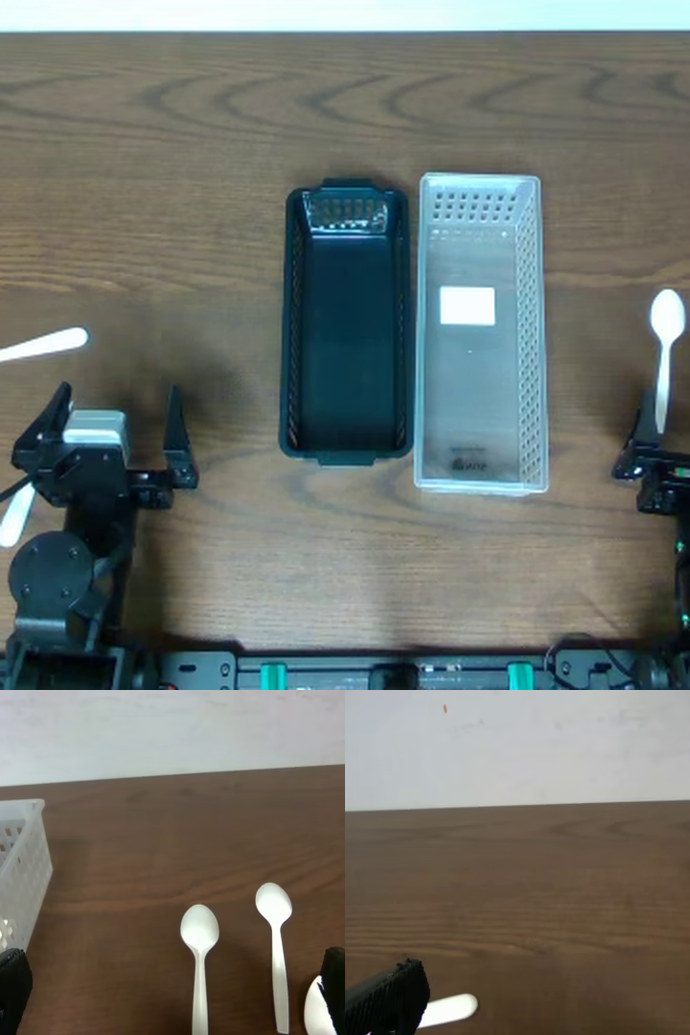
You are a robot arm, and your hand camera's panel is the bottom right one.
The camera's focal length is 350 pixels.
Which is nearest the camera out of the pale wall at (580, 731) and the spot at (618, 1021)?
Looking at the pale wall at (580, 731) and the spot at (618, 1021), what sits nearer the lens is the spot at (618, 1021).

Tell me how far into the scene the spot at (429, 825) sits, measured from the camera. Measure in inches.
From where the picture was taken, the spot at (429, 825) is about 24 inches away.

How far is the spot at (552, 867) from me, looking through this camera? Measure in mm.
From where the picture was taken, the spot at (552, 867) is about 447 millimeters away.

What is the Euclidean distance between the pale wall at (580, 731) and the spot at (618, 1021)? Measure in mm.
The straight-line distance between the pale wall at (580, 731) and the spot at (618, 1021) is 442 millimeters.

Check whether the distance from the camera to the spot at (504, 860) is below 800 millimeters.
Yes.

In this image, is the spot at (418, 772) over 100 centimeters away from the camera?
No.

